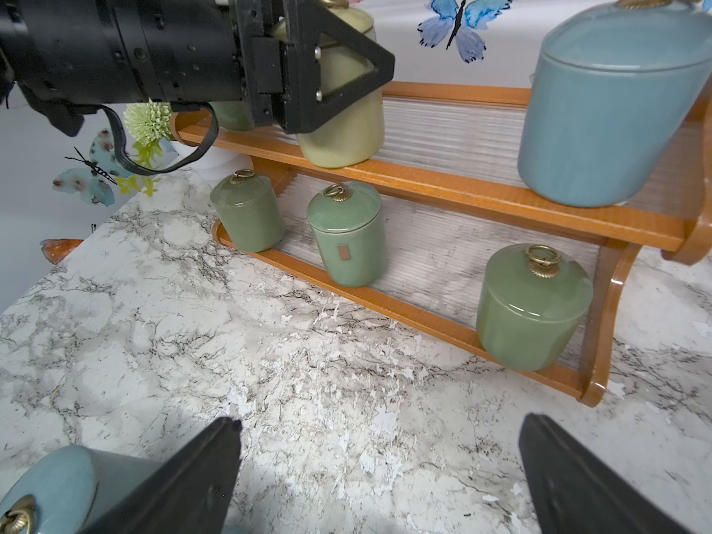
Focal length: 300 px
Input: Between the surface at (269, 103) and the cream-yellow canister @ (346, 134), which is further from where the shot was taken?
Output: cream-yellow canister @ (346, 134)
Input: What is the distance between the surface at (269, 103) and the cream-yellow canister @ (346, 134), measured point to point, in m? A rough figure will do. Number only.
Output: 0.07
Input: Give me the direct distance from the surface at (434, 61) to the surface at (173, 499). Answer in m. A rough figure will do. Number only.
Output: 0.57
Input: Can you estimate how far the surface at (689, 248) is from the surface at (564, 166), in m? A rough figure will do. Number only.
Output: 0.08
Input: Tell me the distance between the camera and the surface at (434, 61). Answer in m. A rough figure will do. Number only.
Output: 0.48
